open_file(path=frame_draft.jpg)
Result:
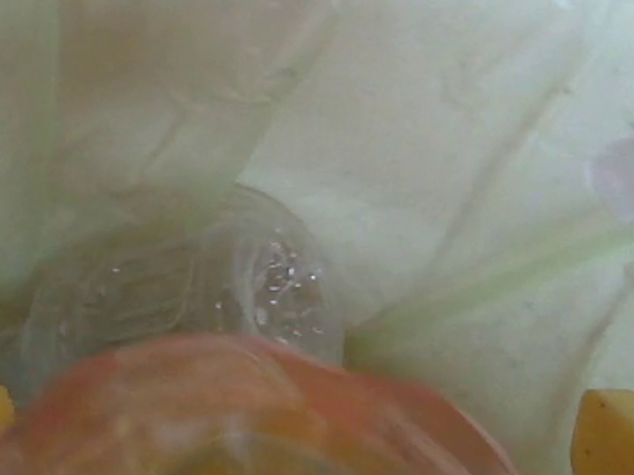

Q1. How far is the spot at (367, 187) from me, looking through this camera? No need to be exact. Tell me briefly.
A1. About 192 mm.

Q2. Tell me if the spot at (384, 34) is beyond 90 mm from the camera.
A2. yep

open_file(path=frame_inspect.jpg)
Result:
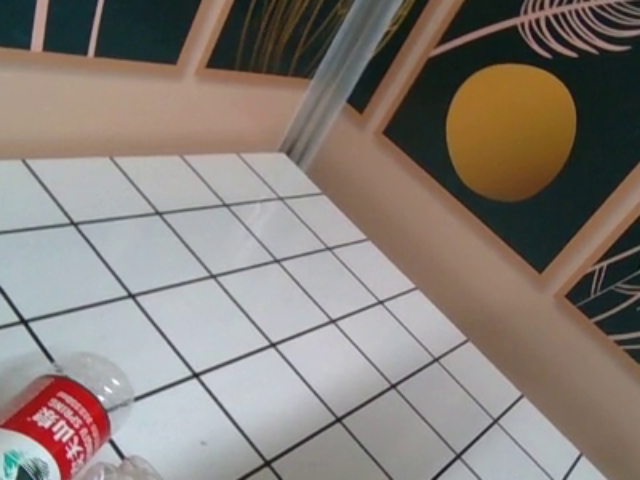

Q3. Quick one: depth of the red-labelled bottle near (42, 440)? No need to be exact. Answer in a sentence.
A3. The camera is 379 mm from the red-labelled bottle near (42, 440).

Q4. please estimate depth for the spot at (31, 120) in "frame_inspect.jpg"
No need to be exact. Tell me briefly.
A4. About 664 mm.

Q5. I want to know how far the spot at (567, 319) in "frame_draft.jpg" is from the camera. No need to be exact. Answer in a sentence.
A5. I'd say 190 mm.

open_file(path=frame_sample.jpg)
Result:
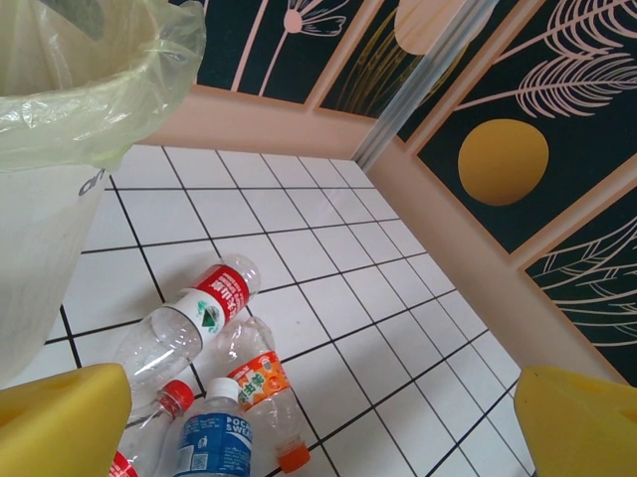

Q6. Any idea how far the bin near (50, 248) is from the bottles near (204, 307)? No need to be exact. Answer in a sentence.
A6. I get 193 mm.

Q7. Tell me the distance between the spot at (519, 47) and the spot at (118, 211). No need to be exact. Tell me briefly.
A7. Straight line: 773 mm.

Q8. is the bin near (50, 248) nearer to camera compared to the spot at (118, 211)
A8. yep

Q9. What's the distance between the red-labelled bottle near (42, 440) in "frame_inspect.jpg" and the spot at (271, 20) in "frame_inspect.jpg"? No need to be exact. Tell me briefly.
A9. Roughly 584 mm in a straight line.

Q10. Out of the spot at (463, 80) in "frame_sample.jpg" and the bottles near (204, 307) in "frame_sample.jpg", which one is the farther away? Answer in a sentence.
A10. The spot at (463, 80) in "frame_sample.jpg" is more distant.

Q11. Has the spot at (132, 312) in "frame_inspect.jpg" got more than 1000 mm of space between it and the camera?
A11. nope

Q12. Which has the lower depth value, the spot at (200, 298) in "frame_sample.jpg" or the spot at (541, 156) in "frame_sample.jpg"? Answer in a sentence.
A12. I'd say the spot at (200, 298) in "frame_sample.jpg".

